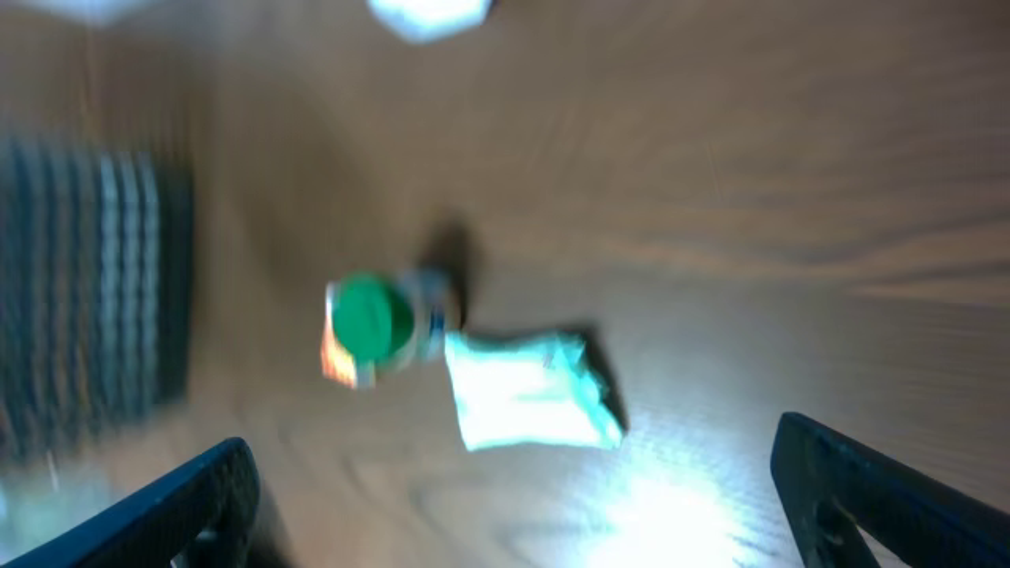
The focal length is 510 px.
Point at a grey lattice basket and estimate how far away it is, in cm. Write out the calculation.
Location: (97, 205)
Endpoints: (96, 152), (96, 434)
Size in the image = 434 − 152 = 282 px
True size ≈ 33.1 cm
Depth = focal length × true size / size in the image = 510 × 33.1 / 282 = 59.9 cm
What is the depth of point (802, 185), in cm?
29.0
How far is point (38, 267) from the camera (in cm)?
53.1
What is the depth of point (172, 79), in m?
0.696
